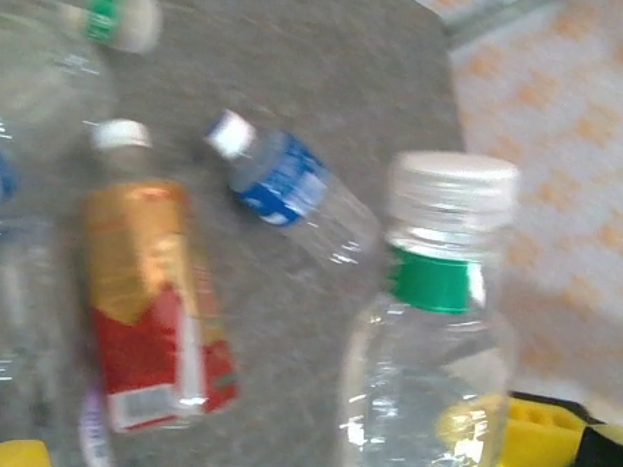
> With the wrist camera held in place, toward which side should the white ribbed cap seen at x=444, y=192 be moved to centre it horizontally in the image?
left
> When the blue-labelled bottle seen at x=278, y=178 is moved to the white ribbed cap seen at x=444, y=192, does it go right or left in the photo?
right
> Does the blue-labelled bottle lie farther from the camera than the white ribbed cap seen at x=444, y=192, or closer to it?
farther
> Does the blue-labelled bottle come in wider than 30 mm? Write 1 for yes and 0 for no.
1
